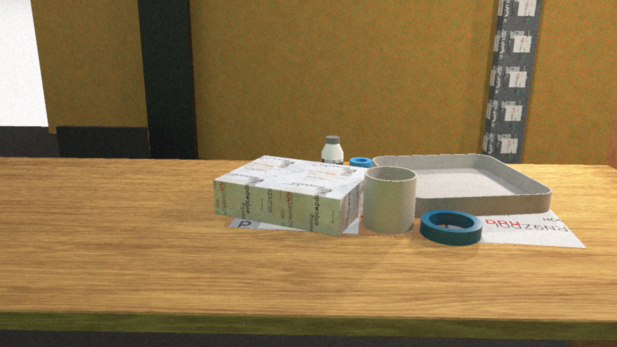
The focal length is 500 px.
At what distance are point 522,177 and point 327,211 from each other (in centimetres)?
49.3

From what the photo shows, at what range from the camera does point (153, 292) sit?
667mm

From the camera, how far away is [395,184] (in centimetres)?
83.2

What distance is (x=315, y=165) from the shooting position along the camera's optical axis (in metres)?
1.023

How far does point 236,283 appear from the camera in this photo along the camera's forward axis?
0.693 meters

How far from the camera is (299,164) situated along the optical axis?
1027 millimetres

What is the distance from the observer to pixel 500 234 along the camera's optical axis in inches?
33.99

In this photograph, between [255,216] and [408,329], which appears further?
[255,216]

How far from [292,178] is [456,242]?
1.032 ft

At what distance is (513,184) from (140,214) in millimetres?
794

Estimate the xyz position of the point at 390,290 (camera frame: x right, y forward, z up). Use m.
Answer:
(0.111, 0.678, -0.159)

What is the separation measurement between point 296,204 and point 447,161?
20.73 inches

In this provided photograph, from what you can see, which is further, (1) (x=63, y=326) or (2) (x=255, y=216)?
(2) (x=255, y=216)

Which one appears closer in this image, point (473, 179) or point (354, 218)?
point (354, 218)

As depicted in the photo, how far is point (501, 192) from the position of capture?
107.1 centimetres

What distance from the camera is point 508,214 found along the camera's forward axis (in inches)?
37.49

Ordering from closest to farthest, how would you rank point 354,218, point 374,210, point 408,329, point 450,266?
point 408,329 < point 450,266 < point 374,210 < point 354,218

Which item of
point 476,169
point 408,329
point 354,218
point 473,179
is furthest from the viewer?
point 476,169

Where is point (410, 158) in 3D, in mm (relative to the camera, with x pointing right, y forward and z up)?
(248, 1219, 38)

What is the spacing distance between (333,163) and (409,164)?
248 mm

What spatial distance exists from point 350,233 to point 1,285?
52.7cm

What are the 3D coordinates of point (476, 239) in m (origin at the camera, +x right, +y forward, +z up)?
(0.278, 0.827, -0.110)

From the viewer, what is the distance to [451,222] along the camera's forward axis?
89.8 cm
